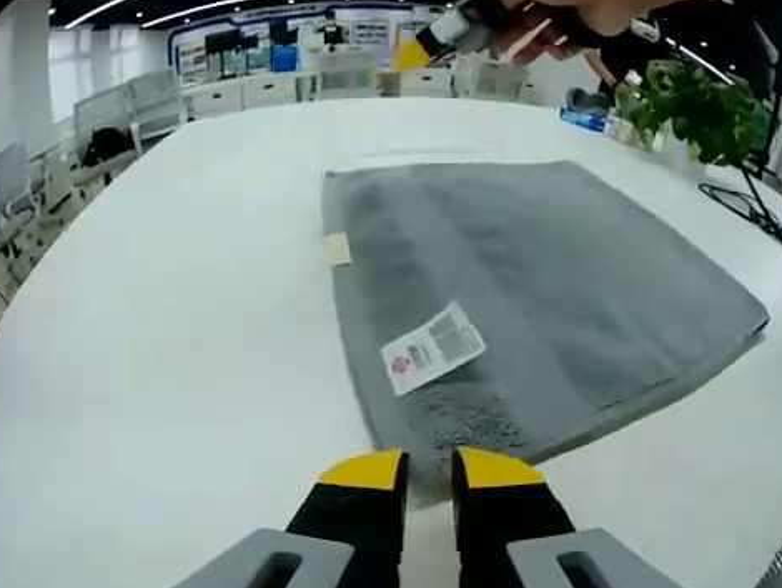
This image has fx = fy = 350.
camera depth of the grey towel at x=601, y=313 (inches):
9.2
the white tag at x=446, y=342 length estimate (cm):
5.0
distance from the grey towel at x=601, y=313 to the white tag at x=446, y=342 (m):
0.123
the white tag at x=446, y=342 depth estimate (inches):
7.0
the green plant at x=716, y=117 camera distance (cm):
55.4
